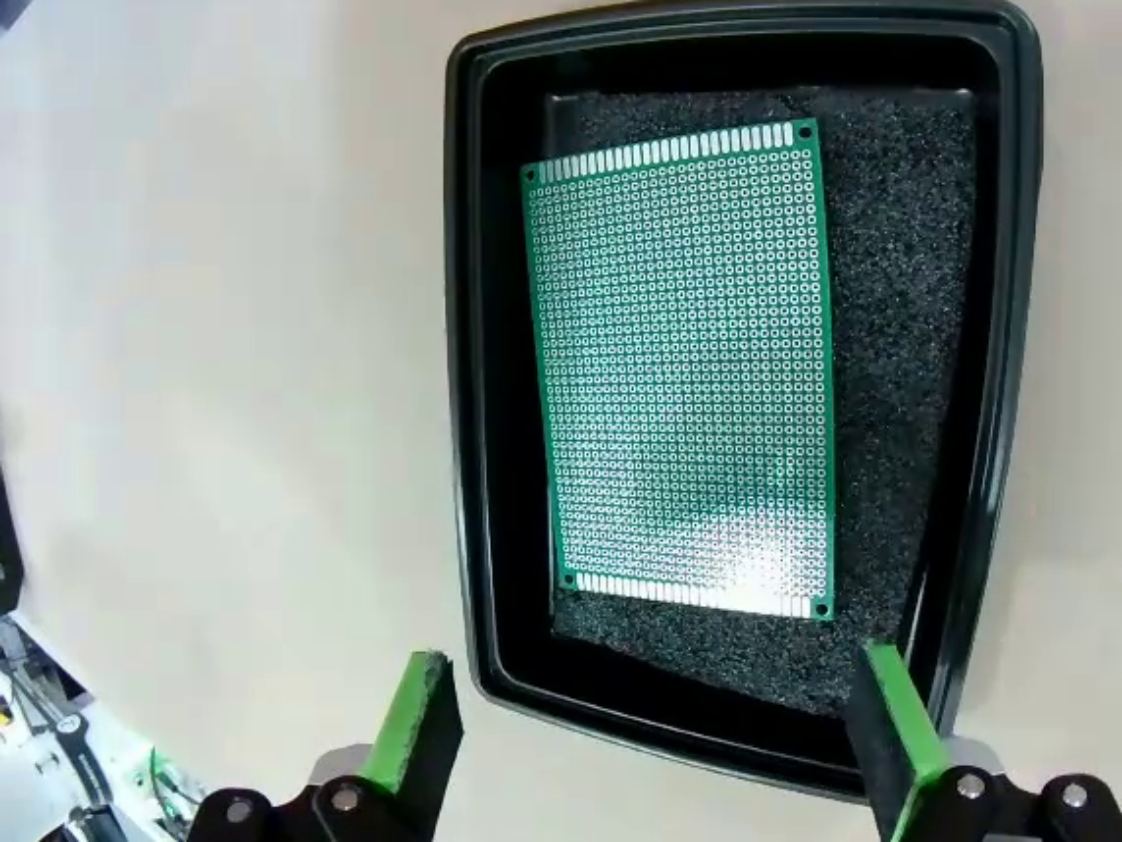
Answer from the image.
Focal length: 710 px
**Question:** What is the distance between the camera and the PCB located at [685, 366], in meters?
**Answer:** The PCB located at [685, 366] sits about 0.172 m away.

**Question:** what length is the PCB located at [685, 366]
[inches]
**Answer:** Maybe 4.7 in.

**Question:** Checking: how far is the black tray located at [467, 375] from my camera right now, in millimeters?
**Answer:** Roughly 179 mm from the viewpoint.

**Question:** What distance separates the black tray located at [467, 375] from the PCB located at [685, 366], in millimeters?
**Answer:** Estimated: 56 mm.

